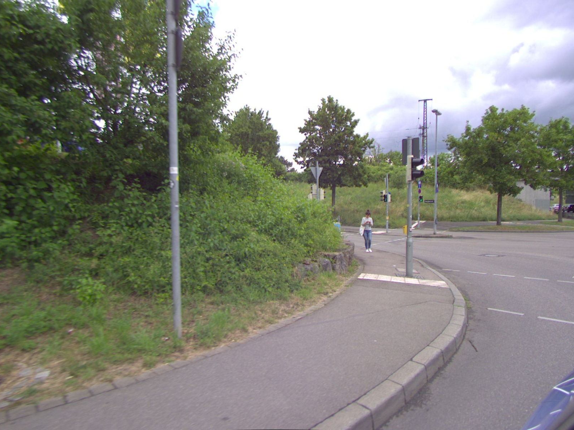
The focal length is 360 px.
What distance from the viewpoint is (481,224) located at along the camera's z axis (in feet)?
103

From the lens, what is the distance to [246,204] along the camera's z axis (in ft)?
24.2

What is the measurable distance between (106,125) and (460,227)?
30378 mm

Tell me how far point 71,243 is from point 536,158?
33513 mm

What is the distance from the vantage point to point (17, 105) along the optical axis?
13.6 feet

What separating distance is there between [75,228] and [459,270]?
30.5ft

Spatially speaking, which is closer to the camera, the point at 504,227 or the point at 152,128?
the point at 152,128

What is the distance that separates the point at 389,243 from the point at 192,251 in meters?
15.6

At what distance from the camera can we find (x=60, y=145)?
767 centimetres

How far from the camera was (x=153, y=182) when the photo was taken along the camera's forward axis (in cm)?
711

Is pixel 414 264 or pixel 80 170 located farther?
pixel 414 264

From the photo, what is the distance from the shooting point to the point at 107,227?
5.22 m

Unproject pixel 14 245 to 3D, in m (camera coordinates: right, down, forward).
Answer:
(-3.48, 0.37, 4.47)

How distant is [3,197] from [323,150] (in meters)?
32.2

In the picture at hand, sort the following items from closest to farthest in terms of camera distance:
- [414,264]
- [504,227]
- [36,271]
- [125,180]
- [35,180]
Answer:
[36,271] → [35,180] → [125,180] → [414,264] → [504,227]

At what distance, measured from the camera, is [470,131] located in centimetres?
2927

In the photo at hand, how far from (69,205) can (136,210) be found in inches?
38.0

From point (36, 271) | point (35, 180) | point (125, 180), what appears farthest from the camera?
point (125, 180)

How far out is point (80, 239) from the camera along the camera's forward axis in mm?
5062

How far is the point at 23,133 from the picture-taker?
4468mm

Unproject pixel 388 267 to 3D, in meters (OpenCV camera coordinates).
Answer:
(2.79, 1.40, 9.91)

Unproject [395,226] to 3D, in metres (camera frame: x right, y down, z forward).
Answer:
(9.70, 1.00, 32.28)

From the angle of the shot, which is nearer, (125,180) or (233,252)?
(233,252)
